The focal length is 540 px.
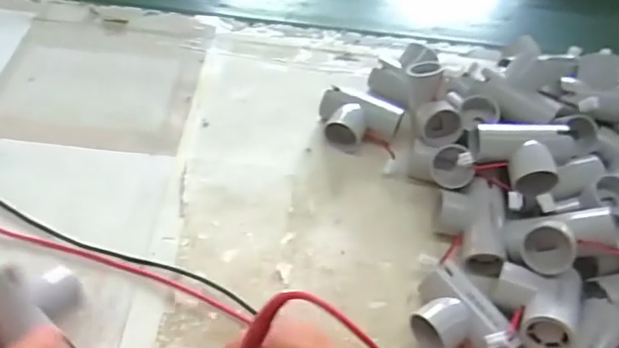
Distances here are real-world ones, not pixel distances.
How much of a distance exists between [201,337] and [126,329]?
53 millimetres

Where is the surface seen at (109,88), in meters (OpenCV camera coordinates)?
(-0.199, -0.085, 0.526)

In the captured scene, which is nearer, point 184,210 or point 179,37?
point 184,210

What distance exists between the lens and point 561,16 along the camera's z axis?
1.140 metres

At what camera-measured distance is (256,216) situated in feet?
1.468

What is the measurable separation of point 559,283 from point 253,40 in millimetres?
382

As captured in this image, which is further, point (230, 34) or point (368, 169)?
point (230, 34)

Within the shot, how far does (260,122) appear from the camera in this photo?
50.8 centimetres

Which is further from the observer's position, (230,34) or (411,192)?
(230,34)

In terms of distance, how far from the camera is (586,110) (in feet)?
1.519

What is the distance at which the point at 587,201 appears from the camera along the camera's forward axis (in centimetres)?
43.6

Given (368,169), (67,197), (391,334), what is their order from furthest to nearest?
(368,169) → (67,197) → (391,334)

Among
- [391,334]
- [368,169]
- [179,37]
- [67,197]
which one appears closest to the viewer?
[391,334]

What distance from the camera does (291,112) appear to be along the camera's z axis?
20.38 inches

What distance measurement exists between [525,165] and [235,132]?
0.252 meters

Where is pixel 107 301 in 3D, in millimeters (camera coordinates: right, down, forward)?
(-148, 93, 390)

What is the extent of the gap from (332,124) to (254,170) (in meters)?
0.082

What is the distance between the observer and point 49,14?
0.583 m

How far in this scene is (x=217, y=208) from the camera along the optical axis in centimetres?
44.9

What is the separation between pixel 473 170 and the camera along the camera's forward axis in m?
0.440

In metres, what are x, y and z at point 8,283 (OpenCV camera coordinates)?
(-0.188, 0.068, 0.331)

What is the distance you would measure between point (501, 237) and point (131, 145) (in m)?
0.326

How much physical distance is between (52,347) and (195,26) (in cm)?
38.2
